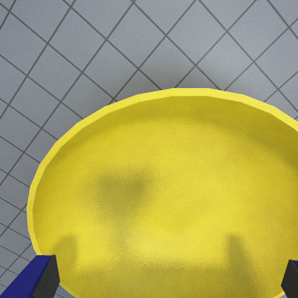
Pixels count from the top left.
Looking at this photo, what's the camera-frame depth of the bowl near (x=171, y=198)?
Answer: 17.2 cm.
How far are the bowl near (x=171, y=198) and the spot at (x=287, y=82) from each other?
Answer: 10.6 cm.
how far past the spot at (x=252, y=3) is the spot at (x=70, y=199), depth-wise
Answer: 2.9 cm.
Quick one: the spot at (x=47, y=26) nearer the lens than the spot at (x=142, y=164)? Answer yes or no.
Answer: Yes.
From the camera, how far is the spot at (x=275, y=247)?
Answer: 16.0 cm.
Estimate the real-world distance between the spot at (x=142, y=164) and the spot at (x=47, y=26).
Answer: 9.9 cm.
